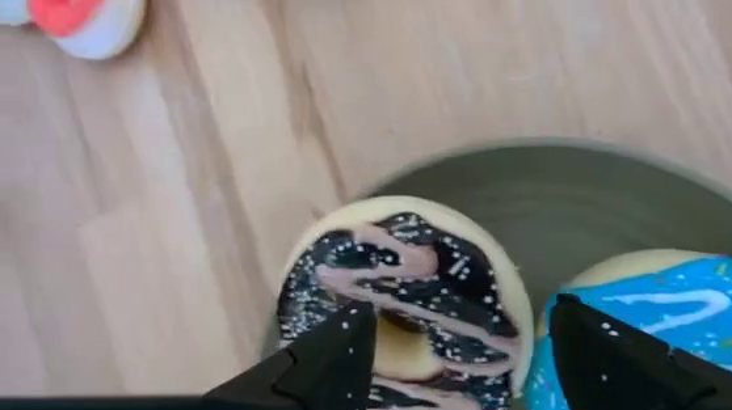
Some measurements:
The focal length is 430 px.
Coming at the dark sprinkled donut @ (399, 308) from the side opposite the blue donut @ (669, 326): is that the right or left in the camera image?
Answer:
Left
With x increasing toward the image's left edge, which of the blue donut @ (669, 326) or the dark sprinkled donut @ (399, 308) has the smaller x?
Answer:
The blue donut
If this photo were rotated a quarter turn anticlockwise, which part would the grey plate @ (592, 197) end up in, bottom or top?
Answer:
Top
